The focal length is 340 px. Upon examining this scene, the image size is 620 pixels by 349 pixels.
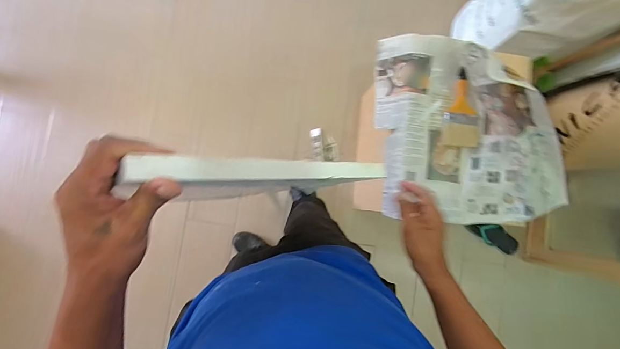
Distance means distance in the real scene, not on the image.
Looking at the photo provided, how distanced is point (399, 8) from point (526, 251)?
1.282m

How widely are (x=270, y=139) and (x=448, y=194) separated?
0.784 meters

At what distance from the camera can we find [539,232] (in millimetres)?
1431

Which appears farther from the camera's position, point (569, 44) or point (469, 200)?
point (569, 44)

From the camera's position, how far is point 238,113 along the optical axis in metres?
1.433

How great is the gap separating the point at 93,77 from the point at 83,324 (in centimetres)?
136.5

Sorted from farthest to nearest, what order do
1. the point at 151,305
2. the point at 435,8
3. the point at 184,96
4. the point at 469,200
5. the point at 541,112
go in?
the point at 435,8
the point at 184,96
the point at 151,305
the point at 469,200
the point at 541,112

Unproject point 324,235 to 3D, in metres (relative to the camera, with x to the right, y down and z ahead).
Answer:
(0.027, 0.113, 0.626)

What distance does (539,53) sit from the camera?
1.330 m

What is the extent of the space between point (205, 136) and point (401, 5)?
1.150 meters

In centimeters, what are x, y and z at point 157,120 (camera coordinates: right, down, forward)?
(-62.7, -22.4, 138.2)

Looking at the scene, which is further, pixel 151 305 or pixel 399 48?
pixel 151 305

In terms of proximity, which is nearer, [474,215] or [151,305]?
[474,215]

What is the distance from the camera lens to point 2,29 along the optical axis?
127.8cm

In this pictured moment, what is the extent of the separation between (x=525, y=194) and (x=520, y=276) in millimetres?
764

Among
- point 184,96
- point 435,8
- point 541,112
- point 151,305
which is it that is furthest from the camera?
point 435,8

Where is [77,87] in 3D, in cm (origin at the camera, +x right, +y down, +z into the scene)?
(-91.7, -34.2, 132.9)

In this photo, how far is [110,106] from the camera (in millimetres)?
1363

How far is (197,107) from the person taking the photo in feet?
4.613

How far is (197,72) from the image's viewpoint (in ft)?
4.642

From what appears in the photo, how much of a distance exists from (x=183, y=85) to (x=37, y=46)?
54.9cm

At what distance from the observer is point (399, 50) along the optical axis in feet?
3.170

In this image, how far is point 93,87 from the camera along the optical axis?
1346 millimetres
